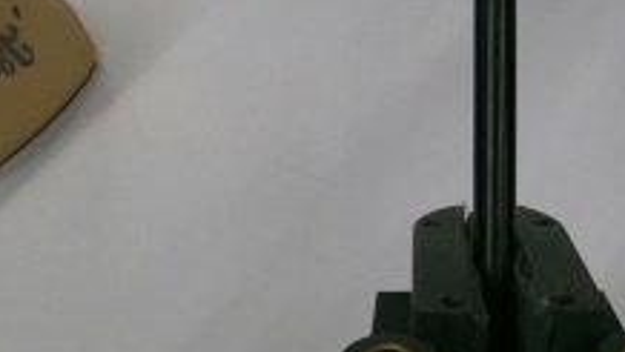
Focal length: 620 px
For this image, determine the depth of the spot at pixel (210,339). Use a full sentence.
The distance between the lens and the spot at pixel (210,339) is 18.1 cm.
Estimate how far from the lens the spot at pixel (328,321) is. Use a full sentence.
The spot at pixel (328,321) appears at a camera distance of 17.3 cm.
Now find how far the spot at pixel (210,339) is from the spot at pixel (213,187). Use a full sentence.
The direct distance between the spot at pixel (213,187) and the spot at pixel (210,339) works out to 5.2 cm.
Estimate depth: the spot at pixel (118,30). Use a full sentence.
Along the camera's viewing axis, the spot at pixel (118,30) is 27.1 cm out.
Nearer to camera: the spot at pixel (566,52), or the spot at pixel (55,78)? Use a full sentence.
In the depth comparison of the spot at pixel (566,52) and the spot at pixel (55,78), the closer one is the spot at pixel (566,52).
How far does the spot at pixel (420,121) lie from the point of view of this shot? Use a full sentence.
Relative to the camera, the spot at pixel (420,121) sits at a depth of 20.2 cm.
